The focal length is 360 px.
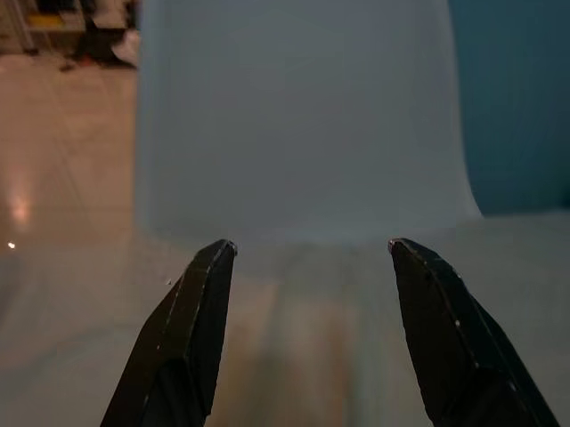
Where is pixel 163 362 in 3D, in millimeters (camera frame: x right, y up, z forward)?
(-23, -27, 65)

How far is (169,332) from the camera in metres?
0.070

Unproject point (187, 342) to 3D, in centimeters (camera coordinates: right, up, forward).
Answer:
(-1.9, -2.5, 6.9)

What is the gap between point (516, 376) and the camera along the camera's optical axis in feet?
0.211

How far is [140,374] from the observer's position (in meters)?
0.065

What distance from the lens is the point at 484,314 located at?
0.243 ft

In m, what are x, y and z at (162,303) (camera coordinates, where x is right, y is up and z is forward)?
(-0.027, -0.020, 0.079)

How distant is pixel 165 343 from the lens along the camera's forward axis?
6.8cm

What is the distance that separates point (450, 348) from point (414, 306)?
0.063 ft

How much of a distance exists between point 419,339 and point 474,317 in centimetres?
1.9

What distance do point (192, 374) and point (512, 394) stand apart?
2.31 inches

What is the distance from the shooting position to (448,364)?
7.4 centimetres

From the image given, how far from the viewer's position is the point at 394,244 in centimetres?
10.9

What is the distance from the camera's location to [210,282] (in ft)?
0.271

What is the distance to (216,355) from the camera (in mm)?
89
